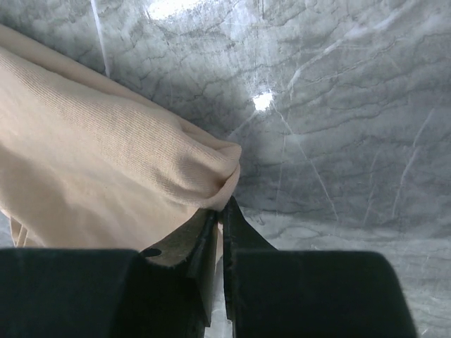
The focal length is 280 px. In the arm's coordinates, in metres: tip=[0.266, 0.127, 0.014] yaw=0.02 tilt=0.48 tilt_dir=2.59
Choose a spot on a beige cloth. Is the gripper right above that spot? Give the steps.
Beige cloth: at (103, 170)
Where the gripper would land: (225, 195)
Offset right in the picture ≈ -0.067 m
Offset up in the picture ≈ 0.009 m
Picture right, in the arm's axes = (cos(yaw), sin(yaw)) = (cos(0.02), sin(0.02)) = (1.000, 0.020)
Picture up, in the arm's axes = (-sin(yaw), cos(yaw)) = (-0.020, 1.000)
Move = offset right * picture right + offset up * picture up = -0.067 * (1.000, 0.020) + 0.009 * (-0.020, 1.000) = (-0.067, 0.008) m
Goal = tip + move = (0.266, 0.127) + (-0.067, 0.008) = (0.199, 0.135) m
Length of the move = sqrt((-0.067)^2 + 0.008^2) = 0.067 m
Lined up (within 0.02 m)? 0.067 >= 0.02, so no
